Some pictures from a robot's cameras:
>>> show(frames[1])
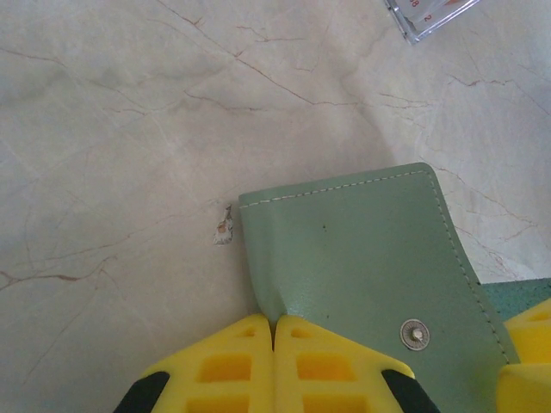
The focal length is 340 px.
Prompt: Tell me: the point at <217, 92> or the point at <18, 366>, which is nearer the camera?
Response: The point at <18, 366>.

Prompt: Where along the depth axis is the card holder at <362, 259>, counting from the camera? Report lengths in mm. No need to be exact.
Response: ~98 millimetres.

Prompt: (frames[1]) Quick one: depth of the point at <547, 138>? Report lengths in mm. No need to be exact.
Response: ~214 millimetres.

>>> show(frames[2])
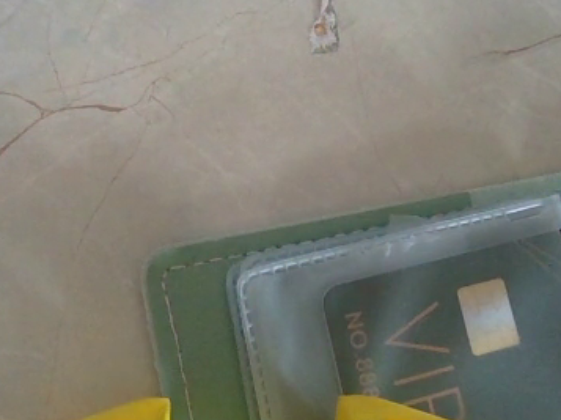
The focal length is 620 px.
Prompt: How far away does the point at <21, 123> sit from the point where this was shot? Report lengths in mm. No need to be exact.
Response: ~91 millimetres.

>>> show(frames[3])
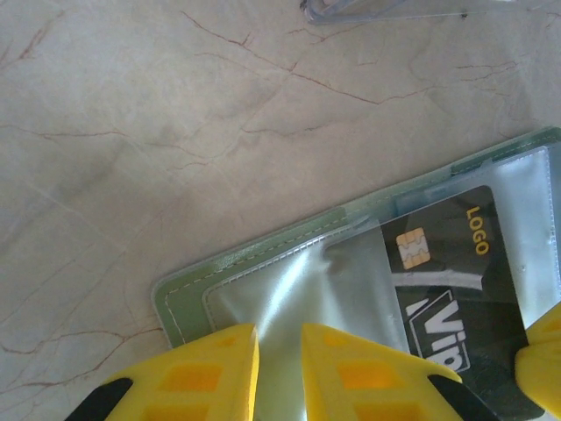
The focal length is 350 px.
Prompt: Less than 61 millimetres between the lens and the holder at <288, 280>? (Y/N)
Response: N.

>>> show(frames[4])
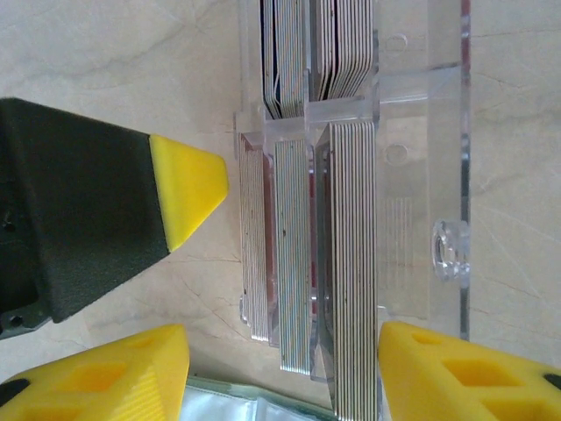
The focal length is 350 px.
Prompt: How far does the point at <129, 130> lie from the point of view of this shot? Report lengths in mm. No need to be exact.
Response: ~95 millimetres.

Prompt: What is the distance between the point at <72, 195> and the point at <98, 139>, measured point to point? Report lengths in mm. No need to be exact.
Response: ~16 millimetres.

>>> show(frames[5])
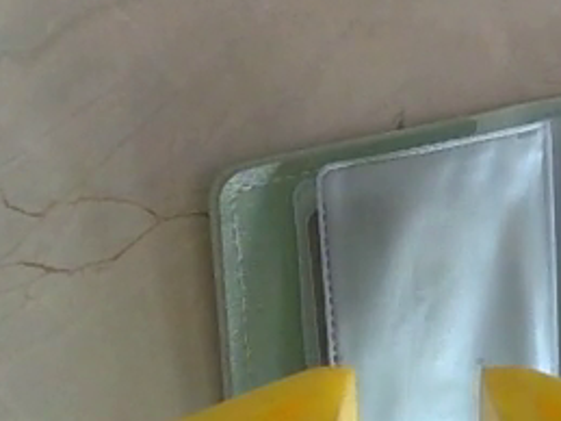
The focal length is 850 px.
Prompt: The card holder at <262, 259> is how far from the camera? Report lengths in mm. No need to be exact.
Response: ~156 millimetres.

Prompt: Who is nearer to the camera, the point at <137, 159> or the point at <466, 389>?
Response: The point at <137, 159>.

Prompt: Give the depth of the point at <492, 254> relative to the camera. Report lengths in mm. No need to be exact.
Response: ~173 millimetres.

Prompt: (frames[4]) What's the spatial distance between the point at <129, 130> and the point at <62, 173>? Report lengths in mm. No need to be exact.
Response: ~20 millimetres.

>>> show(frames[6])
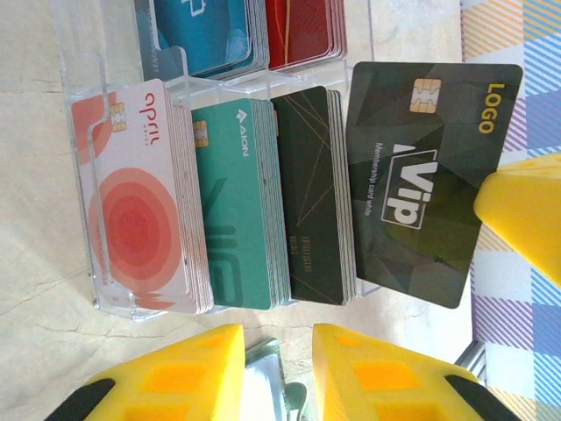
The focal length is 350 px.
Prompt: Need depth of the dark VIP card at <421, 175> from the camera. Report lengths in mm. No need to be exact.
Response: ~122 millimetres.

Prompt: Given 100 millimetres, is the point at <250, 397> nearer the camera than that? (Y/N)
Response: N.

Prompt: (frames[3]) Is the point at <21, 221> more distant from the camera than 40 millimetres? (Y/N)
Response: Y.

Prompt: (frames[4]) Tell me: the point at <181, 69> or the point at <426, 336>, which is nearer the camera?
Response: The point at <426, 336>.

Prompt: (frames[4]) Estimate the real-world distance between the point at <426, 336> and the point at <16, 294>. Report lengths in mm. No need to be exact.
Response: ~109 millimetres.

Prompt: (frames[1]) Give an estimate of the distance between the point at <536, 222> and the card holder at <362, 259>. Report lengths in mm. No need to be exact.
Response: ~158 millimetres.

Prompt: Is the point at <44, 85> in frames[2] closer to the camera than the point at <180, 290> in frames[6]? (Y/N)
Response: Y.

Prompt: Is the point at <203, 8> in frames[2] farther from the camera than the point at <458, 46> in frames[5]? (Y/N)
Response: N.

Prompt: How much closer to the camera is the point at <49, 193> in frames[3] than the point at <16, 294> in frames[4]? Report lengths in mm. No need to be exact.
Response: 20 millimetres.

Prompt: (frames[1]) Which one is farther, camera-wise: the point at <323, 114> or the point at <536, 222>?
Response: The point at <536, 222>.

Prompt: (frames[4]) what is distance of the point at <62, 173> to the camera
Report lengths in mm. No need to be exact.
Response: ~88 millimetres.

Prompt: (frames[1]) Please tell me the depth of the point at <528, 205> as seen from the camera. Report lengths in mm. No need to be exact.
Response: ~189 millimetres.

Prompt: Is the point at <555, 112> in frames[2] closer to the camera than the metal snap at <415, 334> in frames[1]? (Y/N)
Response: N.

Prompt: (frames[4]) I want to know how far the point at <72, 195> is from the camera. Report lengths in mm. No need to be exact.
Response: ~90 millimetres.

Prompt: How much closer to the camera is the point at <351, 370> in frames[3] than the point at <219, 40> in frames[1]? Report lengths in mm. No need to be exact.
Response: 31 millimetres.

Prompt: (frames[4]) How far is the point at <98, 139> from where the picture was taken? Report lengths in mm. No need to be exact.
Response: ~91 millimetres.

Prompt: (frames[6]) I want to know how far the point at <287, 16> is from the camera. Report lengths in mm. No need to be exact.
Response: ~143 millimetres.

